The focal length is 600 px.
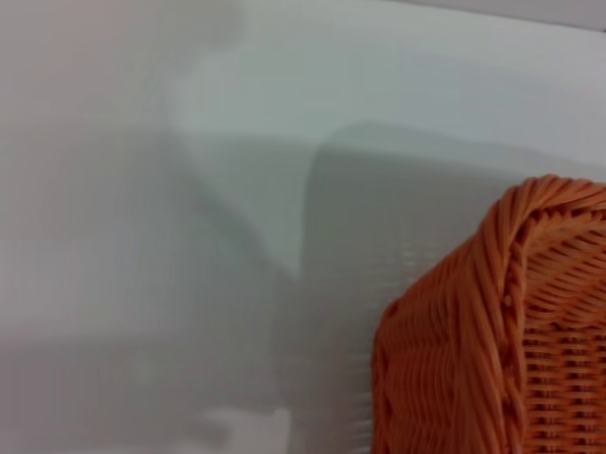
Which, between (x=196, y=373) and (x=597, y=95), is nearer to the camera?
(x=196, y=373)

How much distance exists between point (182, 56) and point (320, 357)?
0.148 meters

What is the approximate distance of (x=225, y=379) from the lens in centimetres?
24.8

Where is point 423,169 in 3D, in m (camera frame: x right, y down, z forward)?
(0.061, -0.029, 0.302)

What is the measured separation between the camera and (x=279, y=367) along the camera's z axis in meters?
0.258

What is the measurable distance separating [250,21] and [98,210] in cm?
11.4

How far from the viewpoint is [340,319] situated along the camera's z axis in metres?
0.270

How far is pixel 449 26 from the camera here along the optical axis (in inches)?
12.54

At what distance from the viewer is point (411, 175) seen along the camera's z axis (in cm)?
29.9

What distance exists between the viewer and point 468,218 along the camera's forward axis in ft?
0.988

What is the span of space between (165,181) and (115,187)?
21 mm

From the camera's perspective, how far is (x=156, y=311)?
0.245 m

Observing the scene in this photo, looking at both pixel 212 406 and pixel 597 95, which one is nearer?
pixel 212 406

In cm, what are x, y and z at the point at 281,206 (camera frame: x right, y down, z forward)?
(-1.0, -0.9, 27.4)

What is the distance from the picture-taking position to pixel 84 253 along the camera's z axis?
0.244m

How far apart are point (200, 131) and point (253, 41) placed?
52mm

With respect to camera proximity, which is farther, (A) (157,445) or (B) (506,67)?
(B) (506,67)

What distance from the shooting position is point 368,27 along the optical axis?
30.2cm

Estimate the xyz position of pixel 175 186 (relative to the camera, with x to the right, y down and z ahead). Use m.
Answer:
(-0.055, -0.017, 0.259)

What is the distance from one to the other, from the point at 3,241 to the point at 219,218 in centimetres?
8.6

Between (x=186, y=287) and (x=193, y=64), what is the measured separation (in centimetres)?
10.1
